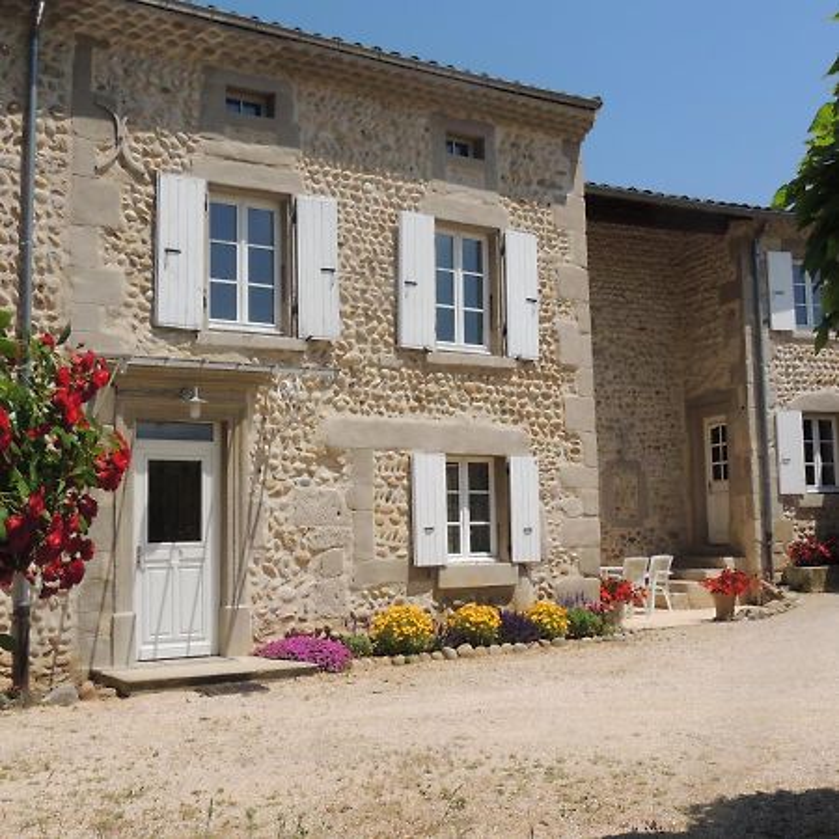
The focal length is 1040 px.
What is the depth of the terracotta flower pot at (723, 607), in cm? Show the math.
Edge pixels: (724, 594), (724, 621)
Physical span ≈ 29.2 cm
Apparent span = 621 − 594 = 27 px
Distance from the camera = focal length × physical span / apparent span = 1040 × 29.2 / 27 = 1124.7 cm
